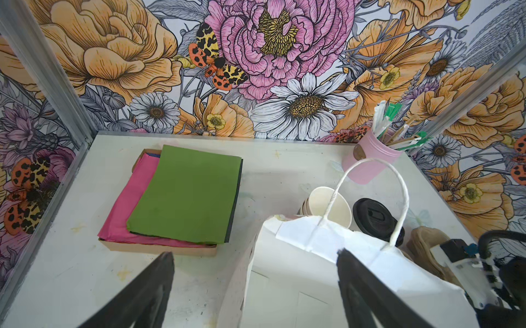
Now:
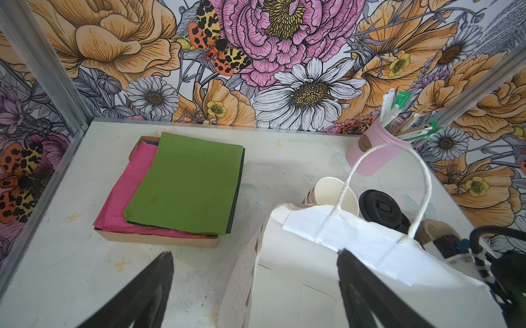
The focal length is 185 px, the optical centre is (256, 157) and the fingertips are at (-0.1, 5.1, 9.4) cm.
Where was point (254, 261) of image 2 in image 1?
[247, 268]
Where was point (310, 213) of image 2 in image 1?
[300, 223]
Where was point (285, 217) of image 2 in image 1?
[277, 227]
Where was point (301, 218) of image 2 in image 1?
[292, 228]
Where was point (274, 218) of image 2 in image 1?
[268, 228]
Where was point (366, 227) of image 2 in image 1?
[351, 236]
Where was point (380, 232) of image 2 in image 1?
[365, 240]
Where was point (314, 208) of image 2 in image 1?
[303, 218]
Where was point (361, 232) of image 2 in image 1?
[348, 240]
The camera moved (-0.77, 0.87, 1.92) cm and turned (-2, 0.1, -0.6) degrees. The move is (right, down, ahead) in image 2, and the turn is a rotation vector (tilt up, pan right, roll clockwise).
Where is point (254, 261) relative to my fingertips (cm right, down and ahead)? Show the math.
Match in image 1: (247, 268)
Lens distortion: small
With the camera's turn undone = (247, 268) rotated by (2, -0.1, 0.6) degrees = (246, 259)
Shift in x = 246 - 254 = -8 px, too small to triangulate
Depth ≈ 16.2 cm
Right of the camera ≈ -0.2 cm
Down from the camera ≈ 8.5 cm
Offset = (right, down, depth) - fingertips = (-0.2, 8.5, 16.2) - (-0.1, 5.1, 9.4) = (-0.1, 3.4, 6.8) cm
Between the fingers? no
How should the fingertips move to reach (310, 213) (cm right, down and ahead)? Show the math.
Match in image 1: (300, 223)
Lens distortion: small
With the camera's turn undone = (300, 223) rotated by (2, -0.1, 0.6) degrees = (298, 216)
Shift in x = 298 - 310 = -12 px
Pixels from centre = 298 - 256 = 42 px
Depth = (focal length · move right - pixels from centre · move ahead) / shift = (185 · (-0.77) - 42 · 1.92) / (-12) = (-142.45 - 80.64) / (-12) = -223.09 / (-12) = 18.6 cm
Right of the camera ≈ 5.5 cm
Down from the camera ≈ 5.3 cm
Offset = (right, down, depth) - fingertips = (5.5, 5.3, 18.6) - (-0.1, 5.1, 9.4) = (5.6, 0.2, 9.2) cm
Between the fingers? no
